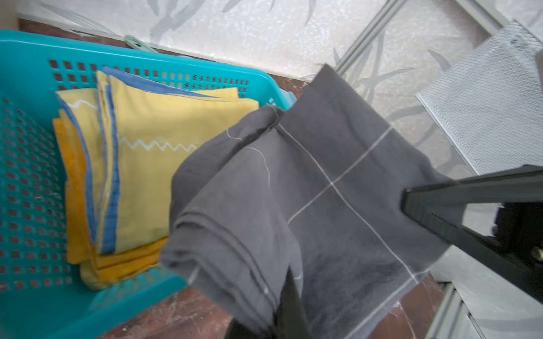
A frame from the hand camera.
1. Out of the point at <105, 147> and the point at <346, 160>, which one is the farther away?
the point at <105, 147>
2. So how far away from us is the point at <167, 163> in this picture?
25.3 cm
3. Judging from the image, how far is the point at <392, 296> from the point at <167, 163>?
27.1 cm
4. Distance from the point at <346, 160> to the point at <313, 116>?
4.5 cm
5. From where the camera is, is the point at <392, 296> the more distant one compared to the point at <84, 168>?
no
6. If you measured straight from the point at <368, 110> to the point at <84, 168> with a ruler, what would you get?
28.7 cm
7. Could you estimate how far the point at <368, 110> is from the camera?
15.5 cm
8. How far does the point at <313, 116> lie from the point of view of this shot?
16.6 cm
